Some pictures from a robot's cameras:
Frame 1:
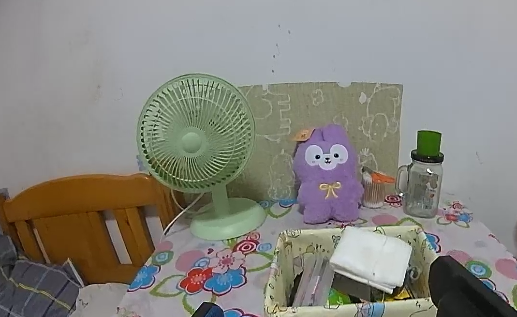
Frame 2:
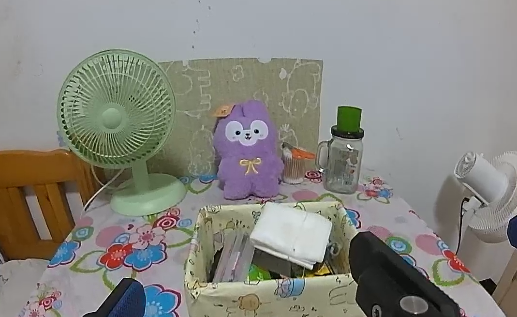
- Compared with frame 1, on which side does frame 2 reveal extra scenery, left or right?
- right
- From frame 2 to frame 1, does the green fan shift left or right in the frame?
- right
